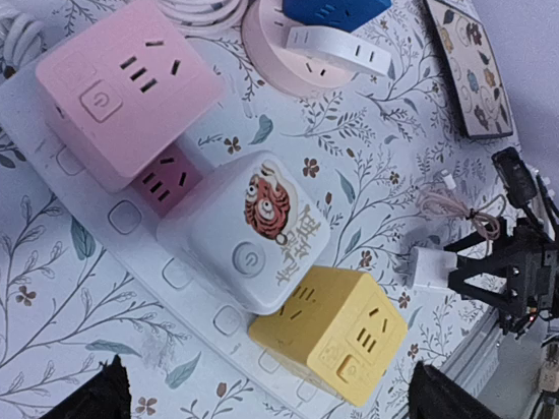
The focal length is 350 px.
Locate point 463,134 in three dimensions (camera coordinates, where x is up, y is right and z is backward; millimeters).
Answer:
(103, 254, -424)

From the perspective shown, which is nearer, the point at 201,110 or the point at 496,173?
the point at 201,110

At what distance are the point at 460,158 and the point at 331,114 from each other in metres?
0.228

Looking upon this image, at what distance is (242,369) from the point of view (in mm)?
197

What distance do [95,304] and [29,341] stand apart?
1.90 inches

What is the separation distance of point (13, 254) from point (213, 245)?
0.129m

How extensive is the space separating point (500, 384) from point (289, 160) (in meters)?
0.558

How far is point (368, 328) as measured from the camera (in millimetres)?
175

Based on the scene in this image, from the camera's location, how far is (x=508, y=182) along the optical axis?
265mm

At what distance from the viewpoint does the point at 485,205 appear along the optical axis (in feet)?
1.442

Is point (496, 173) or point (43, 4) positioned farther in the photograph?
point (496, 173)

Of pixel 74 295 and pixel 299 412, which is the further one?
pixel 299 412

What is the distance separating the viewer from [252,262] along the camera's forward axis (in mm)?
138

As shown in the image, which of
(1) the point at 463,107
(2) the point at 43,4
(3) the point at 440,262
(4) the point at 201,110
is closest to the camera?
(4) the point at 201,110

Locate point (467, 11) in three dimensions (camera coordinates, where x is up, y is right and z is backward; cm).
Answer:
(36.3, 34.7, -50.4)

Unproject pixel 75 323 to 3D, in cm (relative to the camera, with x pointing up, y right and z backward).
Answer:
(-6.8, -12.0, -17.3)

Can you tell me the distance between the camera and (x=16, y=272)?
15.7cm

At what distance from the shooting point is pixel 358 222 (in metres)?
0.298

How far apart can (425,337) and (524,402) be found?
1.804 feet

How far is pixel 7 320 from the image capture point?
0.493 feet

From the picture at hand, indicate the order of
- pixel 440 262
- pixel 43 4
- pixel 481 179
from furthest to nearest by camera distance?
pixel 481 179 → pixel 440 262 → pixel 43 4

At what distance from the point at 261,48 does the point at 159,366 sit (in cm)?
23.0

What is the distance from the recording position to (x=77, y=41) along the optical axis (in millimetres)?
106
